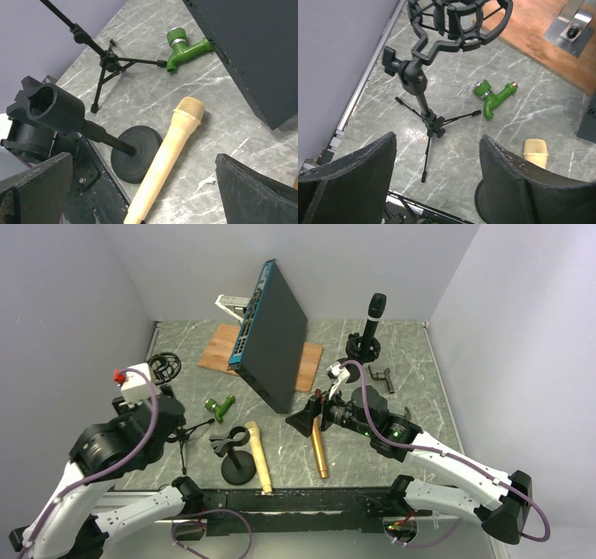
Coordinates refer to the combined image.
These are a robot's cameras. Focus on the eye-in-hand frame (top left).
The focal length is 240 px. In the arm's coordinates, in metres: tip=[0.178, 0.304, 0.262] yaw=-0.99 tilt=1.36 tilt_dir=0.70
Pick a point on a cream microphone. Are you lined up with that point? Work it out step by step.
Cream microphone: pixel (165, 156)
Spot straight below the gripper: (235, 209)
Gap right in the picture ≈ -0.091 m
Gap up in the picture ≈ 0.082 m
Picture right, in the arm's axes = (cos(yaw), sin(yaw)) = (cos(-0.99), sin(-0.99)) = (0.549, -0.836)
Picture up, in the arm's axes = (-sin(yaw), cos(yaw)) = (0.836, 0.549)
Move = gap right · picture right + gap up · picture up = -0.091 · (0.549, -0.836) + 0.082 · (0.836, 0.549) = (0.019, 0.121) m
Goal = tip + move = (0.178, 0.304) + (0.019, 0.121) = (0.197, 0.425) m
Length of the move = √(0.019² + 0.121²) = 0.122 m
Lined up (within 0.02 m)? 0.122 ≥ 0.02, so no
